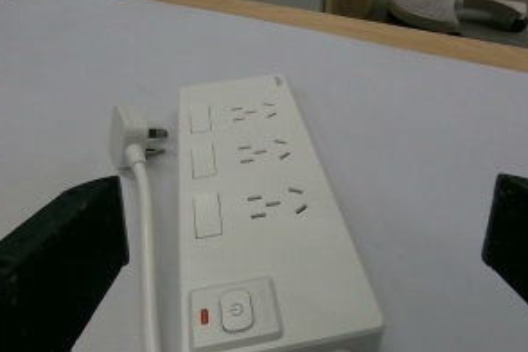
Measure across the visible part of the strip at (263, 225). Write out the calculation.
Physical span ~ 8.4 cm
Endpoints: (180, 227), (346, 225)
Span in pixels = sqrt((346 - 180)**2 + (227 - 225)**2) = 166 px
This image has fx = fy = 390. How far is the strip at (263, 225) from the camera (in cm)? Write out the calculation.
Depth = focal length * physical span / span in pixels = 390 * 8.4 / 166 = 19.7 cm
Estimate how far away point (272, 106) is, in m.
0.276
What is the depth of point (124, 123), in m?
0.250
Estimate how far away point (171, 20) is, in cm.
46.3
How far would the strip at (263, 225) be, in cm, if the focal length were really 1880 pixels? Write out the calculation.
Depth = focal length * physical span / span in pixels = 1880 * 8.4 / 166 = 95.1 cm
